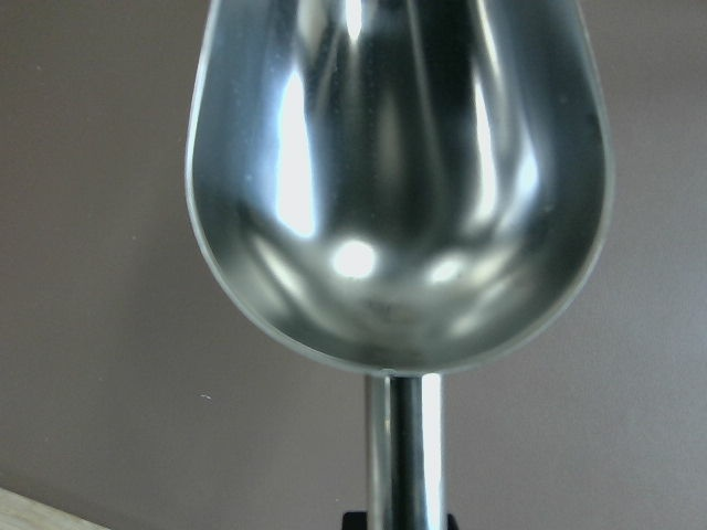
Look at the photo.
Q1. Give me the difference in range between the spot at <241, 506> and the spot at <376, 232>, the first being farther. Roughly is fine. Answer in a sentence.
A1. My estimate is 17cm.

Q2. From where this photo was taken, how far away is the spot at <629, 119>? Roughly is fine. Tell me briefly.
A2. Looks like 29cm.

Q3. Could you estimate how far the spot at <690, 264> is from the camera? Roughly is fine. Answer in a sentence.
A3. That's 31cm.

Q4. From this vantage point, how far off is the spot at <410, 184>? Roughly is fine. Answer in a sentence.
A4. The camera is 13cm from the spot at <410, 184>.

